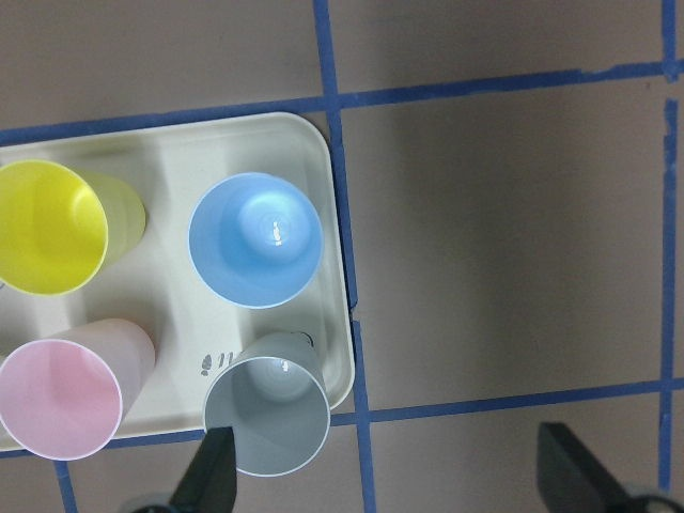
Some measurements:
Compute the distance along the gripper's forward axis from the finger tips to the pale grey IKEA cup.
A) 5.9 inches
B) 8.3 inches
B)
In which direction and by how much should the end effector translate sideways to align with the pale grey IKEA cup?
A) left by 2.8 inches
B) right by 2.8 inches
A)
